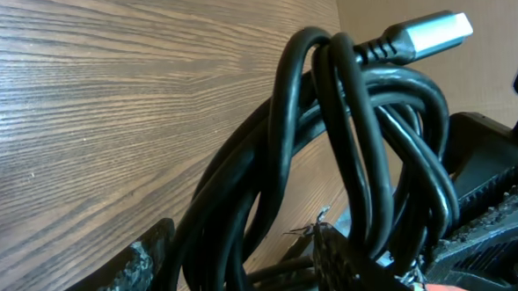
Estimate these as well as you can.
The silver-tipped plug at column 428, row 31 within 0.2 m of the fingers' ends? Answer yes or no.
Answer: yes
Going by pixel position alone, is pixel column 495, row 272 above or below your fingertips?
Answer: below
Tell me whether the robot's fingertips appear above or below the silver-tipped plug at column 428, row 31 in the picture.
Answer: below
